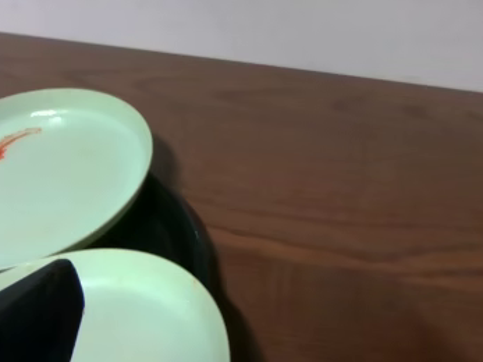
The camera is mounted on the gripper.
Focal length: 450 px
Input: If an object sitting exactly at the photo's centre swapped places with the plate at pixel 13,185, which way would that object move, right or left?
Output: left
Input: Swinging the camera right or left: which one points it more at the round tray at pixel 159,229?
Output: left
